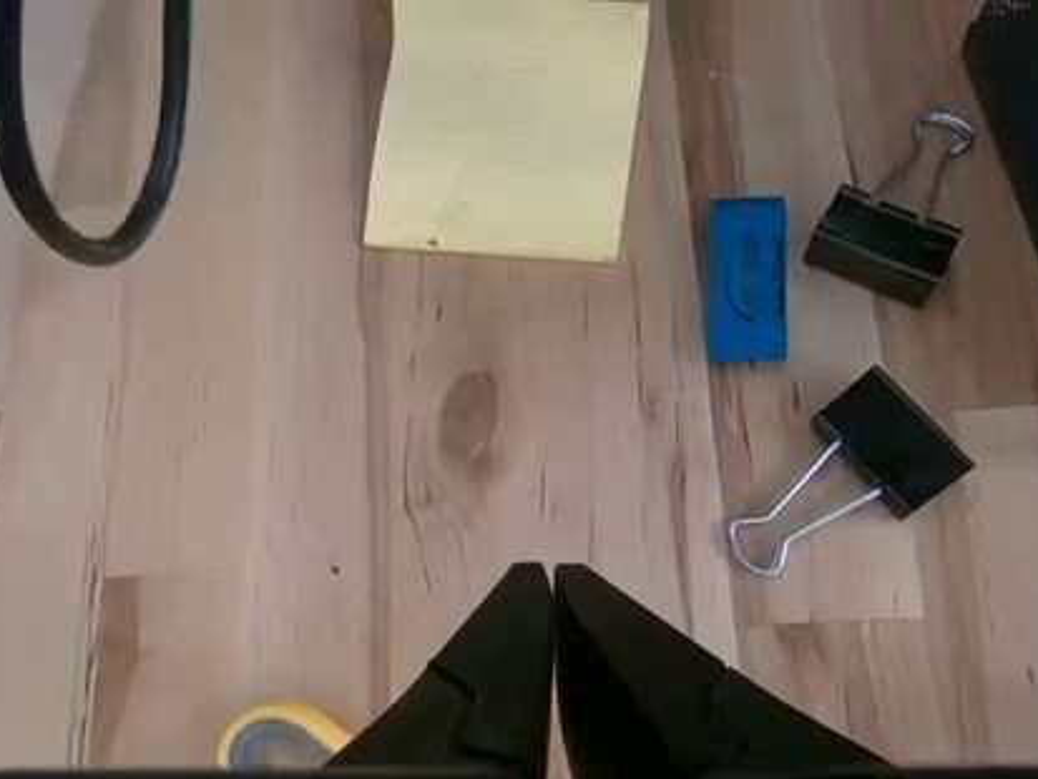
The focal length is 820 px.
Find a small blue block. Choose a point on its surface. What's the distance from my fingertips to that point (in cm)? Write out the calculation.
Where the fingertips would meet: pixel (559, 594), depth: about 10.9 cm
Small blue block: pixel (750, 217), depth: about 21.9 cm
Ahead = object depth - fingertip depth = 21.9 - 10.9 = 11.0 cm
Right of the fingertips: about 6.2 cm
Down from the fingertips: about -8.3 cm
Straight-line distance = sqrt(ahead^2 + right^2 + down^2) = sqrt(11.0^2 + 6.2^2 + (-8.3)^2) = 15.1 cm
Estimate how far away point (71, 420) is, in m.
0.25
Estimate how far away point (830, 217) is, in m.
0.21
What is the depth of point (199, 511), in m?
0.24
